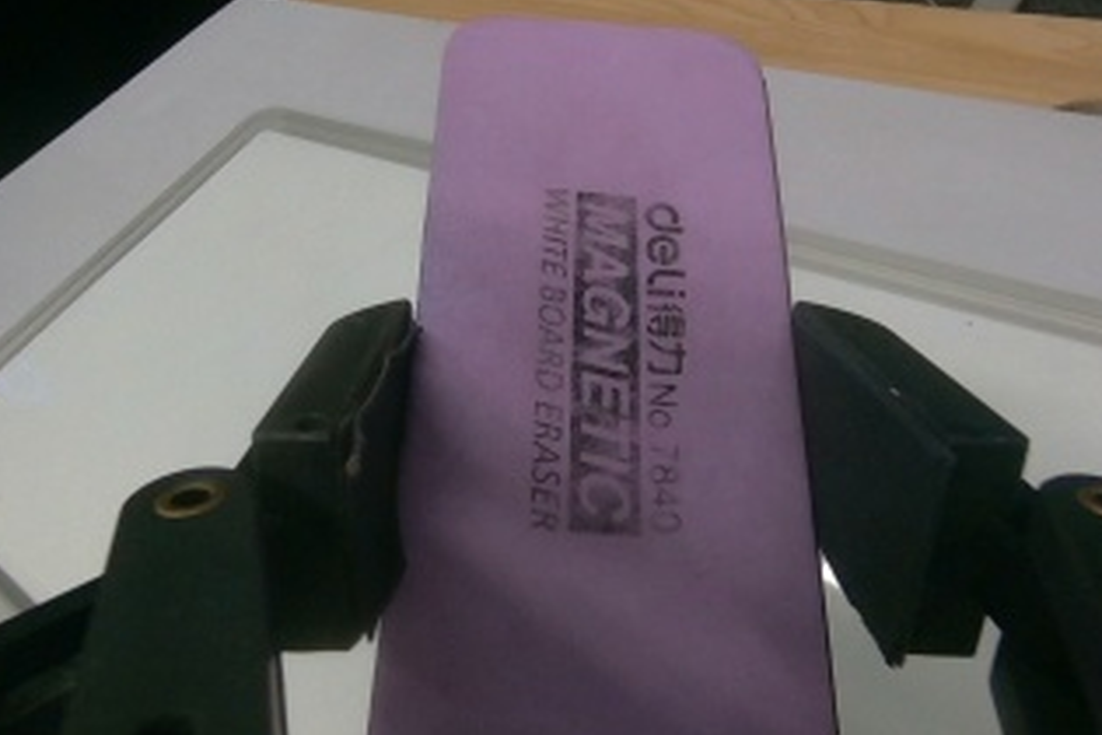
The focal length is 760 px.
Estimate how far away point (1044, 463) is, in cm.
21.0
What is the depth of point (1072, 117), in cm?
29.8
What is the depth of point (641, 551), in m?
0.084
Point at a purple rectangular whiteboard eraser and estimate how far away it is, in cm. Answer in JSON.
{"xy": [603, 614], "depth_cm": 8.2}
